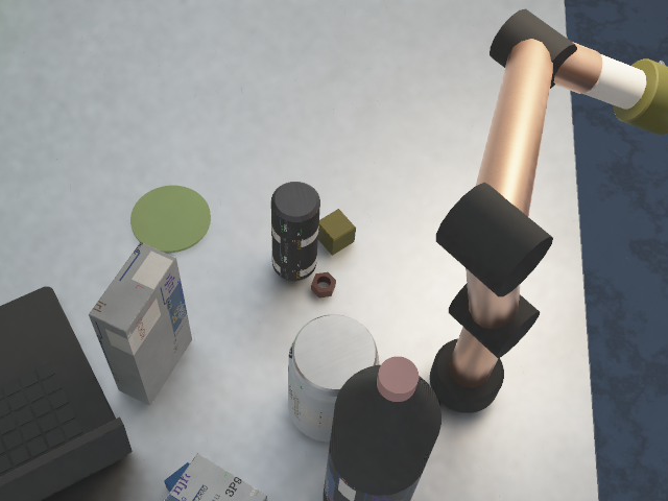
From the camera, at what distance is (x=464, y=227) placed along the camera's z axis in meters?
0.65

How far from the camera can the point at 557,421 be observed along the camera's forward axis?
0.97 meters

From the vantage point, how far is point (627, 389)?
6.262 feet

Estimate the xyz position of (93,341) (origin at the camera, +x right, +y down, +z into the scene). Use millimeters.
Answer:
(-270, 102, 997)

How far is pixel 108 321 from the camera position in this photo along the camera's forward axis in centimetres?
81.2

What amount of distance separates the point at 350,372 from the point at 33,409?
349mm

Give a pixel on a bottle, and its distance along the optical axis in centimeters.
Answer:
(381, 433), 68.3 centimeters

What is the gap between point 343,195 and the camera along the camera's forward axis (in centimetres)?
112.0

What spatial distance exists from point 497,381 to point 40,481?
0.47 m

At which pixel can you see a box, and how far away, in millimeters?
(143, 323), 841 millimeters

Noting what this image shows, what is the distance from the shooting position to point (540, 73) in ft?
2.72

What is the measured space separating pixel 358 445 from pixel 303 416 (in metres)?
0.22

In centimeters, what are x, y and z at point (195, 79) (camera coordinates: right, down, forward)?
(-18.8, -23.2, 120.9)

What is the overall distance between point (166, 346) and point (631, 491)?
1224 millimetres

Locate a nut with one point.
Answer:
(326, 279)

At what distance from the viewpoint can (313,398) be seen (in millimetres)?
851

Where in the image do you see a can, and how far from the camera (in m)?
[294,230], 0.953 m

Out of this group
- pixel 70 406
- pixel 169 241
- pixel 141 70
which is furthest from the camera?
pixel 141 70

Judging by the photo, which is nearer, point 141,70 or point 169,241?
point 169,241

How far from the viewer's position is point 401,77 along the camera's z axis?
123.0 cm

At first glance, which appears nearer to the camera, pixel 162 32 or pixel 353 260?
pixel 353 260
